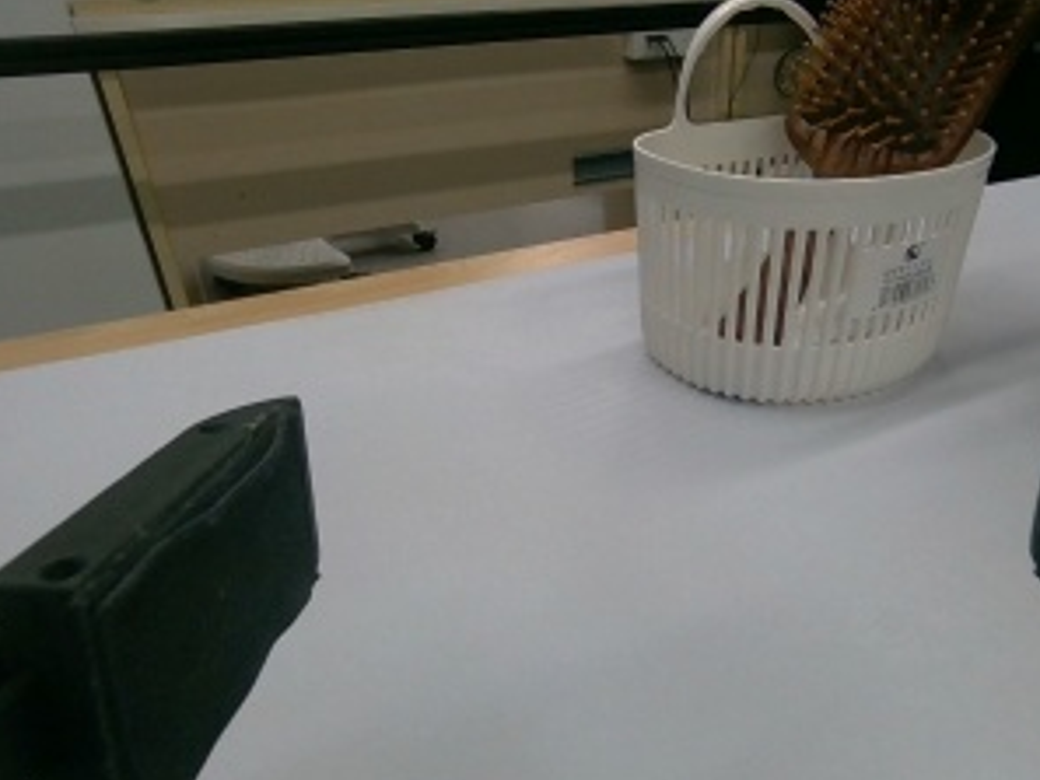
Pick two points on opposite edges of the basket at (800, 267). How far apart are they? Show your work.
Real span: about 14.3 cm
Edge pixels: (636, 163), (963, 255)
Apparent span = sqrt((963 - 636)^2 + (255 - 163)^2) = 340 px
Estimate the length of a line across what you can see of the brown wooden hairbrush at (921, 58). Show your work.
Real span: about 8.3 cm
Edge pixels: (830, 5), (993, 100)
Apparent span = sqrt((993 - 830)^2 + (100 - 5)^2) = 189 px
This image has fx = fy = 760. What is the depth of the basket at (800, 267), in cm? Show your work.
Distance = focal length * real span / apparent span = 760 * 14.3 / 340 = 32.0 cm
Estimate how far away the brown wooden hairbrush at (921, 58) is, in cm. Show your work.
Distance = focal length * real span / apparent span = 760 * 8.3 / 189 = 33.4 cm
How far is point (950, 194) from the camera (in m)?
0.294
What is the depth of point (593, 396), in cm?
34.2
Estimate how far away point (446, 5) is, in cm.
127.7
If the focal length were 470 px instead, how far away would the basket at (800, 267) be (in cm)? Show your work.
Distance = focal length * real span / apparent span = 470 * 14.3 / 340 = 19.8 cm
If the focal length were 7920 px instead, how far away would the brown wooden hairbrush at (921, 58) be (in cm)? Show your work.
Distance = focal length * real span / apparent span = 7920 * 8.3 / 189 = 347.8 cm
